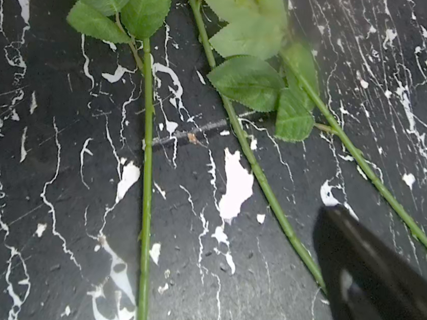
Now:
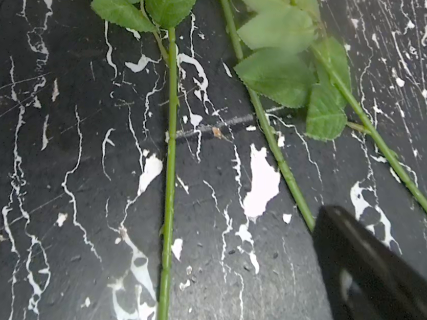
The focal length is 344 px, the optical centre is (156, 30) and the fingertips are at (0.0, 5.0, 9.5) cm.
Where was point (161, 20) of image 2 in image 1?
[136, 31]
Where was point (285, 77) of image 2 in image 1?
[255, 83]
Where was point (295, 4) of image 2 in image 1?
[263, 13]
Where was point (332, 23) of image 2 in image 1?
[299, 30]
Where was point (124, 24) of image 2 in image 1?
[100, 36]
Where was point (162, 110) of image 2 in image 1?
[139, 118]
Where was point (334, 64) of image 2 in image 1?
[301, 68]
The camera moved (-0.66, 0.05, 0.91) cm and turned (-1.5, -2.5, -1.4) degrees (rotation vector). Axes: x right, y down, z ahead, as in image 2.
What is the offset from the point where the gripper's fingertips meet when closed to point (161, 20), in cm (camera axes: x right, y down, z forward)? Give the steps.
Same point in image 1: (136, 31)
Lens distortion: small
Corrected for the turn = (136, 31) rotated by (1.5, 2.5, 1.4) degrees = (151, 22)
Shift in x = 151 - 161 = -10 px
Pixels from centre = 151 - 156 = -5 px
Depth = (focal length × move right - pixels from centre × move ahead) / shift = (344 × (-0.66) - (-5) × 0.91) / (-10) = (-227.04 - (-4.55)) / (-10) = -222.49 / (-10) = 22.2 cm
Right of the camera = (x - centre x) × depth / focal length = (161 - 156) × 22.2 / 344 = 0.3 cm
Down from the camera = (y - centre y) × depth / focal length = (20 - 30) × 22.2 / 344 = -0.6 cm
From the fingertips = (right, down, depth) - fingertips = (0.3, -0.6, 22.2) - (0.0, 5.0, 9.5) = (0.3, -5.6, 12.7) cm
Between the fingers? no
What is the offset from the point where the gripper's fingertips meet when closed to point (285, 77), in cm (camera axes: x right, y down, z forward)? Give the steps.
Same point in image 1: (255, 83)
Lens distortion: small
Corrected for the turn = (255, 83) rotated by (1.5, 2.5, 1.4) degrees = (270, 77)
Shift in x = 270 - 285 = -15 px
Pixels from centre = 270 - 156 = 114 px
Depth = (focal length × move right - pixels from centre × move ahead) / shift = (344 × (-0.66) - 114 × 0.91) / (-15) = (-227.04 - 103.74) / (-15) = -330.78 / (-15) = 22.1 cm
Right of the camera ≈ 8.3 cm
Down from the camera ≈ 2.8 cm
From the fingertips = (right, down, depth) - fingertips = (8.3, 2.8, 22.1) - (0.0, 5.0, 9.5) = (8.3, -2.2, 12.6) cm
Between the fingers? no
